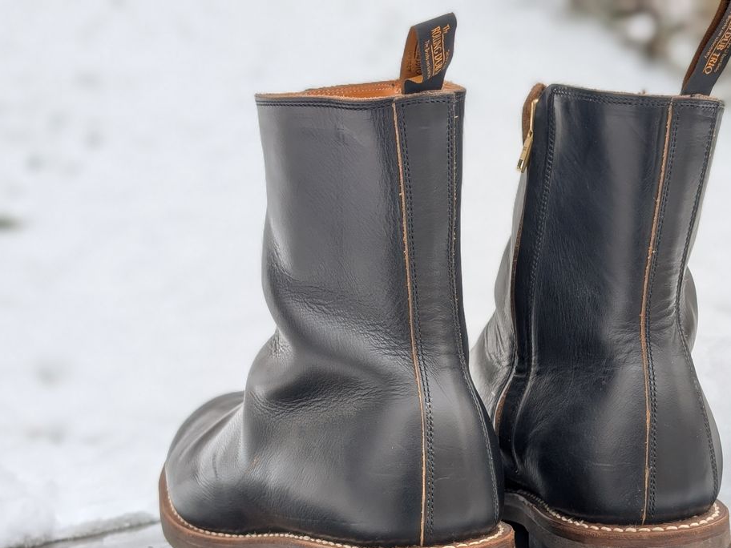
the black leather boot at (357,372) depth value ... 73 cm
the boot shaft at (364,224) depth value ... 71 cm
the stitched seam on heel counter at (411,324) depth value ... 73 cm
